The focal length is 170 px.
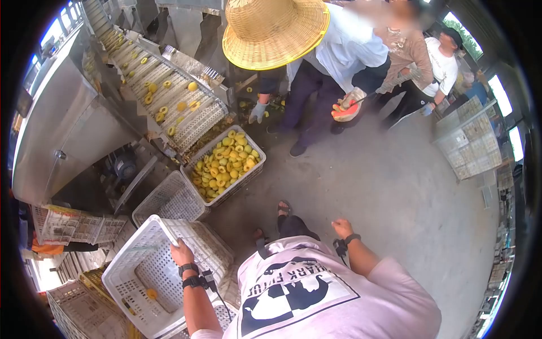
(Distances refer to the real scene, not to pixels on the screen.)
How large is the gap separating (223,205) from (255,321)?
4.145ft

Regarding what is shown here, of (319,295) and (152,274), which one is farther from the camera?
(152,274)

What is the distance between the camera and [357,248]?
0.459 metres

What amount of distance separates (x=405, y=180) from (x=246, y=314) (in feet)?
7.031

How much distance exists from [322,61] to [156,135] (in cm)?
89.3

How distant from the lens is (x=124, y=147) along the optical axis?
80.9cm

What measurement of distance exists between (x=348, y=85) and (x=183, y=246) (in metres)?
0.935

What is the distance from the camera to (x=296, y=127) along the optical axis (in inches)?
60.01

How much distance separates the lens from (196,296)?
337 mm

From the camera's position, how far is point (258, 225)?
4.605 ft

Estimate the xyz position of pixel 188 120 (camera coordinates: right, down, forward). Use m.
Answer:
(-0.495, -0.317, 0.901)

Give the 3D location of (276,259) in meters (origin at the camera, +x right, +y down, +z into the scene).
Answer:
(0.008, 0.202, 0.377)

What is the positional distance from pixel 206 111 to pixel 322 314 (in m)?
1.087

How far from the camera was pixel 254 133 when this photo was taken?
1.535m

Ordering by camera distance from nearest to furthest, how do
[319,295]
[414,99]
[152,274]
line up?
1. [319,295]
2. [152,274]
3. [414,99]

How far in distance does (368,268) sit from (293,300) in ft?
0.925

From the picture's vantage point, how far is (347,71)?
1.979ft

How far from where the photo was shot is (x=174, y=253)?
45.0cm

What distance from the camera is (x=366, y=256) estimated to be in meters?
0.406

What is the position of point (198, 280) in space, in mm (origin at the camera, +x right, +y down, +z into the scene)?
(-213, 304, 397)

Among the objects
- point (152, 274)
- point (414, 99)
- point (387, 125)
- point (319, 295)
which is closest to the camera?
point (319, 295)

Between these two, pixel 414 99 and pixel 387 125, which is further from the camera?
pixel 387 125
